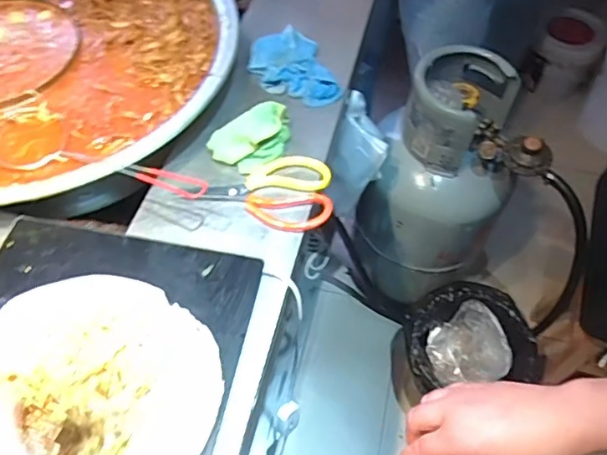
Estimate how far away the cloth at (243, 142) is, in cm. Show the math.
Endpoints: (211, 156), (286, 108)
True size ≈ 11.5 cm
Size in the image = √((286 − 211)² + (156 − 108)²) = 89 px
Focal length ≈ 550 px
Distance from the camera = focal length × true size ÷ size in the image = 550 × 11.5 ÷ 89 = 71.1 cm
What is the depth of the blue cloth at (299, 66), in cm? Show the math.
Endpoints: (270, 34), (310, 107)
True size ≈ 12.0 cm
Size in the image = √((310 − 270)² + (107 − 34)²) = 83 px
Distance from the camera = focal length × true size ÷ size in the image = 550 × 12.0 ÷ 83 = 79.5 cm
